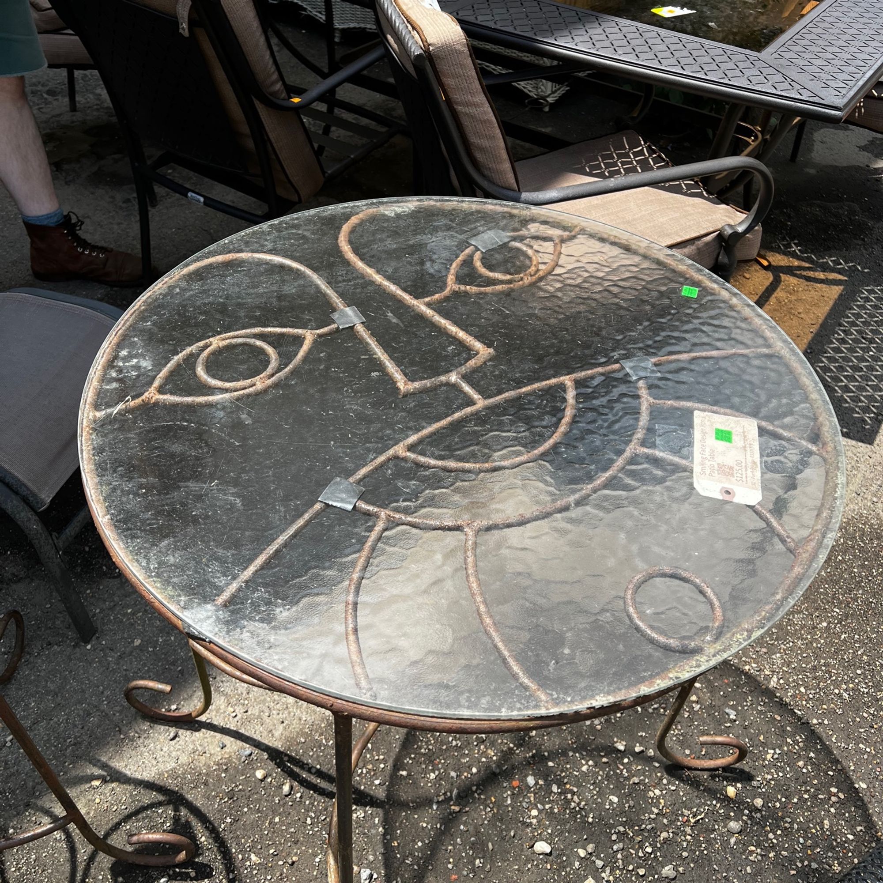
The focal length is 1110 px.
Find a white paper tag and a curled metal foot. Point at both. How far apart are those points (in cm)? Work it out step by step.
White paper tag: pixel (726, 457), depth ~ 123.4 cm
Curled metal foot: pixel (703, 740), depth ~ 150.9 cm
Offset across the image ~ 39.0 cm
Depth offset = 150.9 - 123.4 = 27.5 cm
Total distance = sqrt(offset across the image**2 + depth offset**2) = sqrt(39.0**2 + 27.5**2) = 47.7 cm
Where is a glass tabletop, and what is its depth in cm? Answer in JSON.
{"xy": [462, 458], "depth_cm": 122.4}
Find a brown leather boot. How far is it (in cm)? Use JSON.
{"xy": [77, 256], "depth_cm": 227.7}
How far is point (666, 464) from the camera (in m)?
1.226
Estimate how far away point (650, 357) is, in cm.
135.9
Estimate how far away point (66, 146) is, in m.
2.844
